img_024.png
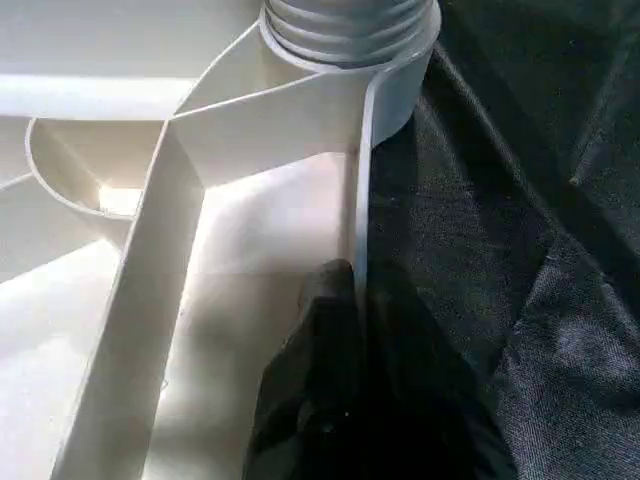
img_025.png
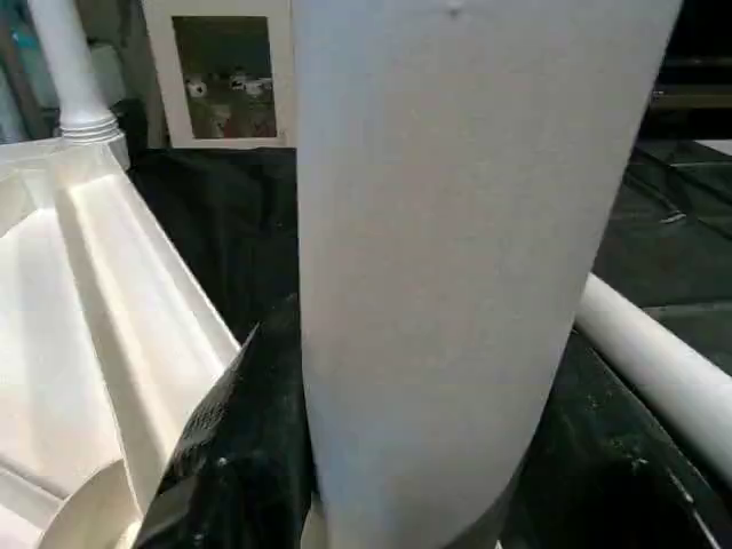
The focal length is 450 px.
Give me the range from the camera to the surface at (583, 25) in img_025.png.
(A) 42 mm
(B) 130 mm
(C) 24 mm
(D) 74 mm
(A)

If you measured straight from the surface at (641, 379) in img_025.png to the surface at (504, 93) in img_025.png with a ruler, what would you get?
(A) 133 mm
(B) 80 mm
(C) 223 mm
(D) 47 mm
(C)

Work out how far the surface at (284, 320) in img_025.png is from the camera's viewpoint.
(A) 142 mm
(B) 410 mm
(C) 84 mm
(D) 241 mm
(C)

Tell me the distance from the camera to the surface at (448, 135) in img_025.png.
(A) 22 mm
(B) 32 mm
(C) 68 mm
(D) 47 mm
(D)

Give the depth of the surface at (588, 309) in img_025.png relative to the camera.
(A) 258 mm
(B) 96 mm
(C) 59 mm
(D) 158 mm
(A)

